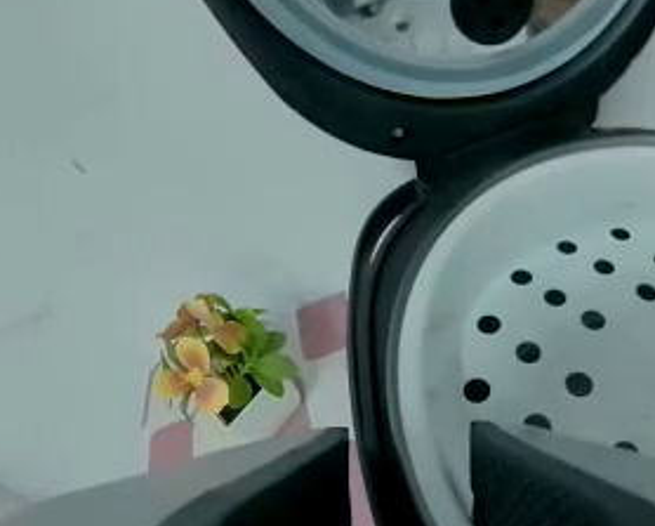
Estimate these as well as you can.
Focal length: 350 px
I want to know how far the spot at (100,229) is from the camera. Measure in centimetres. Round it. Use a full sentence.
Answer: Measured from the camera, the spot at (100,229) is 34 cm away.
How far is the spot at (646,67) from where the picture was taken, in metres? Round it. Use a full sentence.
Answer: Relative to the camera, the spot at (646,67) sits at a depth of 0.26 m.
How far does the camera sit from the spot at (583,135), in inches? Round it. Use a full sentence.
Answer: The distance between the lens and the spot at (583,135) is 6 in.
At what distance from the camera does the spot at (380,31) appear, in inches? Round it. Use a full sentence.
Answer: The range from the camera to the spot at (380,31) is 6 in.
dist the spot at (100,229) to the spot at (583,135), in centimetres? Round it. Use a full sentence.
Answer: The actual distance between the spot at (100,229) and the spot at (583,135) is close to 41 cm.
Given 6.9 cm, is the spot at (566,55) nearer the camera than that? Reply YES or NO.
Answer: NO
